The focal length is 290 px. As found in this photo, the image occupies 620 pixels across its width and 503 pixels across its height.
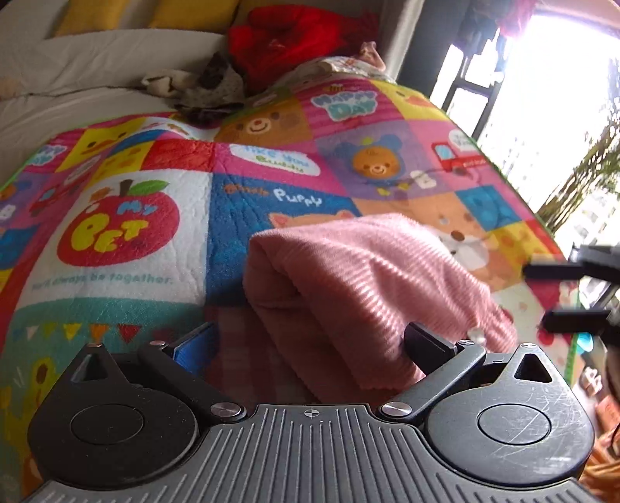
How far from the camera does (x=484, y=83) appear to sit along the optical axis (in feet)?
7.177

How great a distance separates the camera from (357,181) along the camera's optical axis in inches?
18.11

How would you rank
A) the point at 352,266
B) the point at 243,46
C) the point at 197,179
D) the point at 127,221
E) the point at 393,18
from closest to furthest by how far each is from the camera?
the point at 352,266
the point at 127,221
the point at 197,179
the point at 393,18
the point at 243,46

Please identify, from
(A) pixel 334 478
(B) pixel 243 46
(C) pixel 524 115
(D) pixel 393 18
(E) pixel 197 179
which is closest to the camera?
(A) pixel 334 478

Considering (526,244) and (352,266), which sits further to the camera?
(526,244)

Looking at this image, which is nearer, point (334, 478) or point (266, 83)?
point (334, 478)

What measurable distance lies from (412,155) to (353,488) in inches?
21.23

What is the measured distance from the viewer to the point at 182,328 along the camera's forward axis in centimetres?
17.2

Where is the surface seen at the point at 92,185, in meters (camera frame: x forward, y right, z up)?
(0.282, -0.275, 0.089)

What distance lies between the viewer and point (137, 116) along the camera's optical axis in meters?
0.578

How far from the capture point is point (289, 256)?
142mm

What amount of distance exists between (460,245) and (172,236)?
0.359 metres

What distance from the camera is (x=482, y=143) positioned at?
7.877 feet

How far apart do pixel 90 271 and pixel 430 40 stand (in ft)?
4.341

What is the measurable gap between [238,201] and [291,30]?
91.4cm

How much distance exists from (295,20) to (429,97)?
0.689 metres

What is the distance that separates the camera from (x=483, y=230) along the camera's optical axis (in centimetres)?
39.3

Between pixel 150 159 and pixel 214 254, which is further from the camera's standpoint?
pixel 150 159

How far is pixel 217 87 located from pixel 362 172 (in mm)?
591

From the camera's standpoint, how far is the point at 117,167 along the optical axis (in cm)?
30.3

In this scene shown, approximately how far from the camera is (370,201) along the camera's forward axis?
16.46 inches

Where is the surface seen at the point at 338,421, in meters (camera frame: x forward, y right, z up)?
(0.057, 0.006, -0.037)

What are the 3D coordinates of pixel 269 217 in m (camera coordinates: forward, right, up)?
(0.301, -0.043, 0.041)
